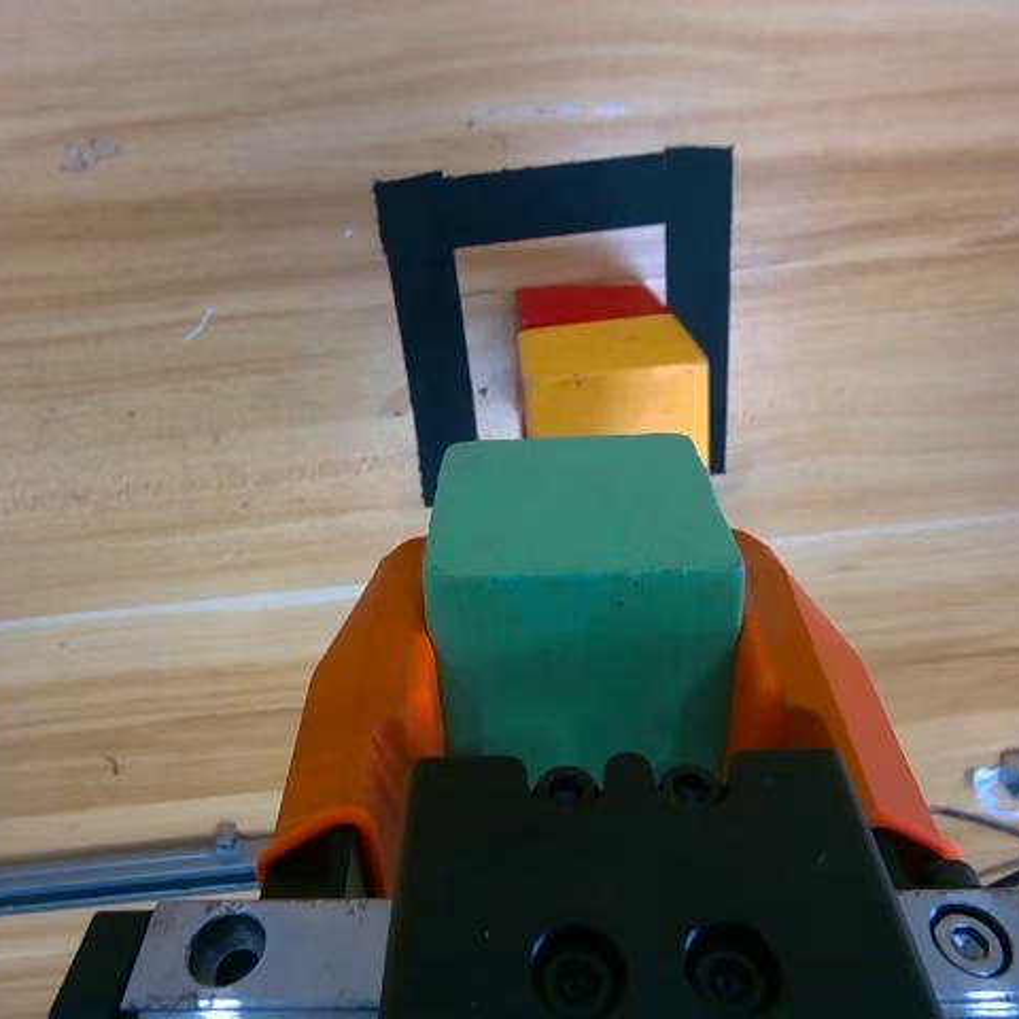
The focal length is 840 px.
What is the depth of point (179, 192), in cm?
23.4
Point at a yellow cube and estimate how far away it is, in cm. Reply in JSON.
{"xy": [616, 376], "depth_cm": 18.2}
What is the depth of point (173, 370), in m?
0.256
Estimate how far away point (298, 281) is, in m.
0.246
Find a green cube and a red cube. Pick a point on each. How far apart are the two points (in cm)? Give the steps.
Green cube: pixel (578, 586), depth ~ 10.5 cm
Red cube: pixel (586, 304), depth ~ 23.4 cm
Offset across the image ~ 6.9 cm
Depth offset = 23.4 - 10.5 = 12.9 cm
Straight-line distance = sqrt(offset across the image**2 + depth offset**2) = sqrt(6.9**2 + 12.9**2) = 14.6 cm
